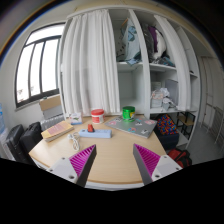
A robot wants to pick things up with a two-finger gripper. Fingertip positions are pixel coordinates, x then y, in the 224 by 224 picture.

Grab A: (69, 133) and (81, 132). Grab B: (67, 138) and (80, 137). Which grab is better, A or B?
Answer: B

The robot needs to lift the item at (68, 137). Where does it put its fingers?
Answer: [[71, 143], [78, 136]]

